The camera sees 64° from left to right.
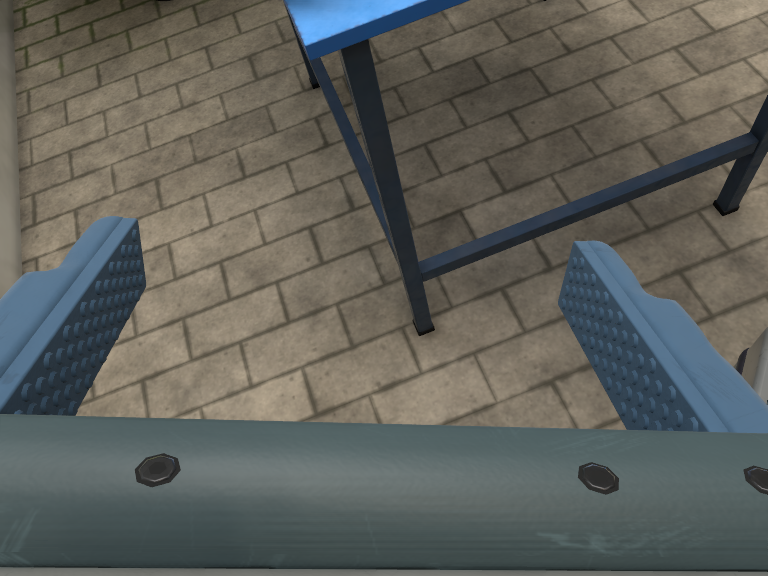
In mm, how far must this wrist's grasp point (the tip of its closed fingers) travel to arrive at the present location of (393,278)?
1105

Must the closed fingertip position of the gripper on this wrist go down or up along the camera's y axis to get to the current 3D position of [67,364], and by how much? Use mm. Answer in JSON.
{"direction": "down", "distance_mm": 21}

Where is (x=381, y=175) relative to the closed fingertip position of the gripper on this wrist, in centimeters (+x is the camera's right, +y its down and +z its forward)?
(0.3, -13.6, 62.3)

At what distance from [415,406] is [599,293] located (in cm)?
100.4

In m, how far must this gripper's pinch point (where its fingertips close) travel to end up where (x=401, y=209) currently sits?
0.702

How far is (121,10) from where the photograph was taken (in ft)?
6.239

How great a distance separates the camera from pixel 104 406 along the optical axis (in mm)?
1234

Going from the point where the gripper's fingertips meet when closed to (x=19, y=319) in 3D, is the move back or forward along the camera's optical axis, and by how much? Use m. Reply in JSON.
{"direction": "back", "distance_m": 0.052}

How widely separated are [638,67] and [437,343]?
0.829 metres

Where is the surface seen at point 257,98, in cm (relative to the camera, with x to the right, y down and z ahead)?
(-32.7, -49.0, 160.3)

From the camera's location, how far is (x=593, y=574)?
0.062 meters

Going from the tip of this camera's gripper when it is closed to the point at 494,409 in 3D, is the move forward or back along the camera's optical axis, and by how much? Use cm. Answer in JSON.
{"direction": "forward", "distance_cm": 93.6}

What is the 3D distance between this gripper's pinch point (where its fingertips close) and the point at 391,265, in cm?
112.2

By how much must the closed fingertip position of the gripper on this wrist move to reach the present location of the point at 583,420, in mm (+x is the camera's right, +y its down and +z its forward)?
(349, 234, 901)

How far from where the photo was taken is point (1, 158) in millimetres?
1555

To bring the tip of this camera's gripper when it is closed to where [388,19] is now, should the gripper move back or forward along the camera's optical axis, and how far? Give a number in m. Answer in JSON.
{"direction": "forward", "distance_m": 0.402}

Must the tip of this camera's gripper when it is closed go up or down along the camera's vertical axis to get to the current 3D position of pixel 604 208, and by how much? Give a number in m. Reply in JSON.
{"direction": "up", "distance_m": 0.127}

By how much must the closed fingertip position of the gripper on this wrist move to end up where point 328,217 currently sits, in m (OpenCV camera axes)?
(-0.117, -0.150, 1.210)

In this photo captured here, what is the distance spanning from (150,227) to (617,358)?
145.0 cm

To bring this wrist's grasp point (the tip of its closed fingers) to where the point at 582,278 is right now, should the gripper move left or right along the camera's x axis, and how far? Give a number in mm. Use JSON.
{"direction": "right", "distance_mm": 56}
